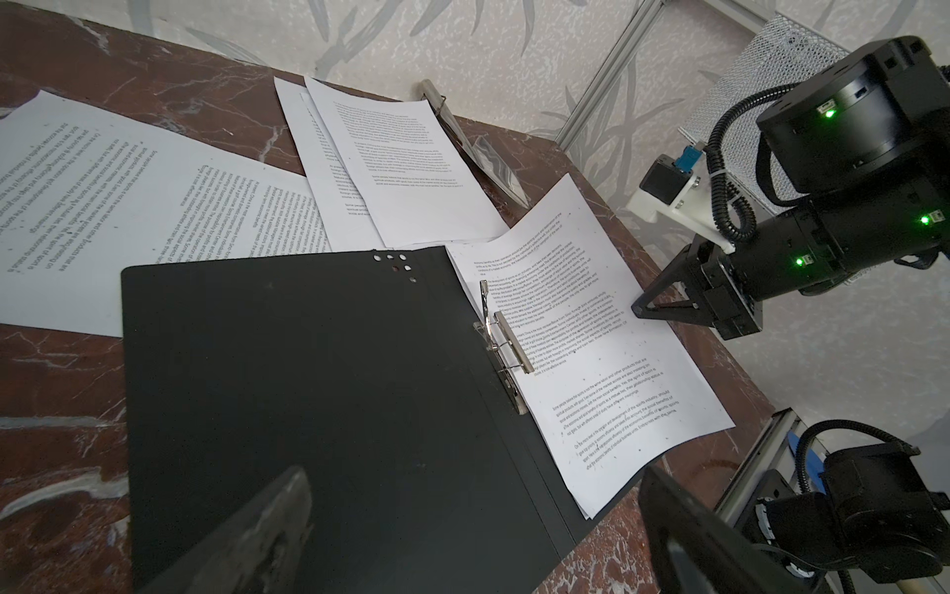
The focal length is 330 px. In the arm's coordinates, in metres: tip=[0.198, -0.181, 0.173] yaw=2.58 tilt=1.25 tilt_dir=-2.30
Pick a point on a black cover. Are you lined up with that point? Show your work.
Black cover: at (311, 362)
Where the gripper would land if lowered vertically: (350, 562)
Error right in the image ≈ -0.057 m
Error up in the image ≈ 0.115 m
Image right, in the arm's axes = (cos(yaw), sin(yaw)) = (cos(2.58), sin(2.58)) = (-0.846, 0.533)
Image up, in the arm's axes = (-sin(yaw), cos(yaw)) = (-0.533, -0.846)
Move = error right × image right + error up × image up = -0.057 × (-0.846, 0.533) + 0.115 × (-0.533, -0.846) = (-0.013, -0.128) m
New position = tip + move = (0.198, -0.181) + (-0.013, -0.128) = (0.185, -0.309) m
Distance to move = √((-0.013)² + (-0.128)²) = 0.129 m
Lined up (within 0.02 m)? 0.129 ≥ 0.02, so no
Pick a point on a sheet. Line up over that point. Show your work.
Sheet: at (621, 399)
Where the gripper would land if lowered vertically: (350, 562)
Error right in the image ≈ 0.282 m
Error up in the image ≈ 0.156 m
Image right, in the arm's axes = (cos(yaw), sin(yaw)) = (cos(2.58), sin(2.58)) = (-0.846, 0.533)
Image up, in the arm's axes = (-sin(yaw), cos(yaw)) = (-0.533, -0.846)
Move = error right × image right + error up × image up = 0.282 × (-0.846, 0.533) + 0.156 × (-0.533, -0.846) = (-0.322, 0.018) m
New position = tip + move = (0.198, -0.181) + (-0.322, 0.018) = (-0.124, -0.163) m
Distance to move = √((-0.322)² + 0.018²) = 0.323 m
Lined up already (within 0.02 m)? 0.323 ≥ 0.02, so no
